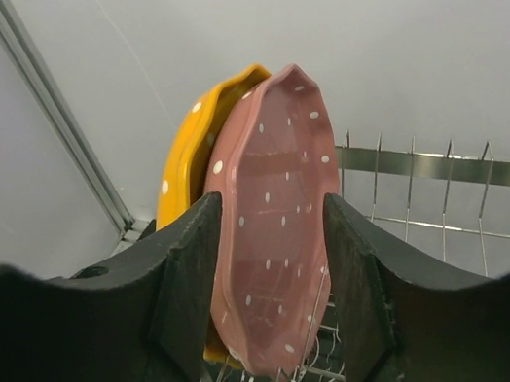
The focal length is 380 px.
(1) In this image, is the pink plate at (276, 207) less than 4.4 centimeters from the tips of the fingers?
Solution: No.
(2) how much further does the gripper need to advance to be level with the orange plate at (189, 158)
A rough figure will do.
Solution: About 3 centimeters.
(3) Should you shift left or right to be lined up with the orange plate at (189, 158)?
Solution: Left.
